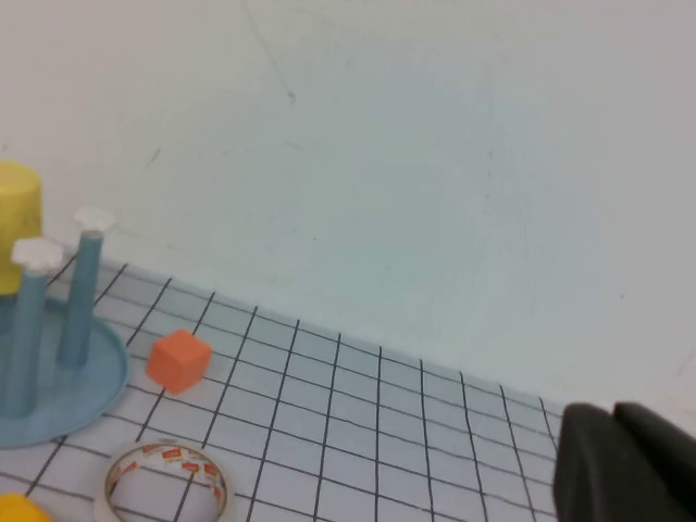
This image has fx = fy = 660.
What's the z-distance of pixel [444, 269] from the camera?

About 67.4 cm.

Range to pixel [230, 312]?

About 68.1 cm.

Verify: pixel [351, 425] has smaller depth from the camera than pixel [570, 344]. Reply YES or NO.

YES.

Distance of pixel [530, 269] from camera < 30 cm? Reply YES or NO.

NO.

